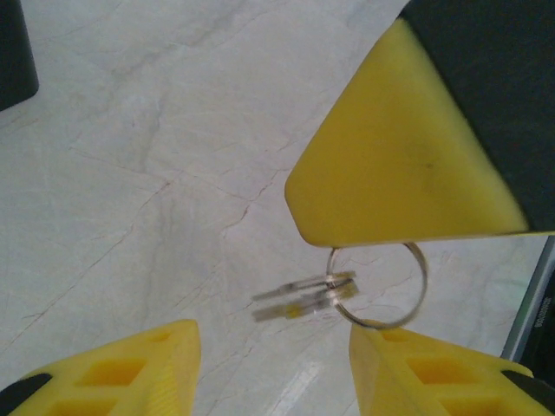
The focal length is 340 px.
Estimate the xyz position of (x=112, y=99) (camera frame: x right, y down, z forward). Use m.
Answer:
(-0.103, -0.070, 0.217)

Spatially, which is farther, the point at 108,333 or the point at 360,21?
the point at 360,21

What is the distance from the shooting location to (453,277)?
1.000 feet

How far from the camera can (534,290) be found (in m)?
0.353

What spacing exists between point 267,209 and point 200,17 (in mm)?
167

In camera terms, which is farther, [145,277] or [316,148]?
[145,277]

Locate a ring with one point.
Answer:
(378, 286)

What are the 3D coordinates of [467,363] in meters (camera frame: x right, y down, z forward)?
(0.038, 0.030, 0.066)

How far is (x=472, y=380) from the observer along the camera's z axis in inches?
2.44

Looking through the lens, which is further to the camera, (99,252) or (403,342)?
(99,252)

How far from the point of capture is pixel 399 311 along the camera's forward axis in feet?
0.866

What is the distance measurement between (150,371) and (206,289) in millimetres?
142

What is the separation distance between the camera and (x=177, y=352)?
0.073m

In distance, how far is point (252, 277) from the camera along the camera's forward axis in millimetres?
220

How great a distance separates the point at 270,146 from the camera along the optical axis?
0.856 ft

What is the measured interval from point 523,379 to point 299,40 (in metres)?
0.319

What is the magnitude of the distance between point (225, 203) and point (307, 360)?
115mm

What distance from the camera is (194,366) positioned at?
89 millimetres
